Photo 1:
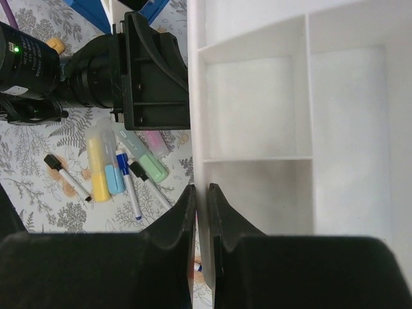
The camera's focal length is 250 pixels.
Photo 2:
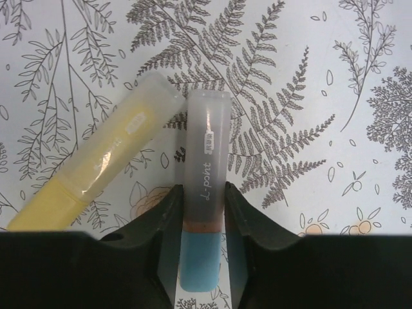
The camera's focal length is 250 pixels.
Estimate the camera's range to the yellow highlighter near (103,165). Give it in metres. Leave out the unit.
0.131

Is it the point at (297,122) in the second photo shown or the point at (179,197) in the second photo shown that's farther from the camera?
point at (297,122) in the second photo shown

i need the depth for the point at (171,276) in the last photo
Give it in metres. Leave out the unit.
0.092

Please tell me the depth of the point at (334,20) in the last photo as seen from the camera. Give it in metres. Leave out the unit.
0.142

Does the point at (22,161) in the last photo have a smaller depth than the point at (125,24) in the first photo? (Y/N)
Y

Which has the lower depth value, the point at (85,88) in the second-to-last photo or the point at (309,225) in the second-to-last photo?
point at (309,225) in the second-to-last photo

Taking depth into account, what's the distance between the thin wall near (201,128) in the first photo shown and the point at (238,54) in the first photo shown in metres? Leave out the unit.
0.052

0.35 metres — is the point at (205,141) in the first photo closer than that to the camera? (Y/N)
Y

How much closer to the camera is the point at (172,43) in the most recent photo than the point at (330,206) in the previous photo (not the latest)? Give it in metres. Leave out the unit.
0.030

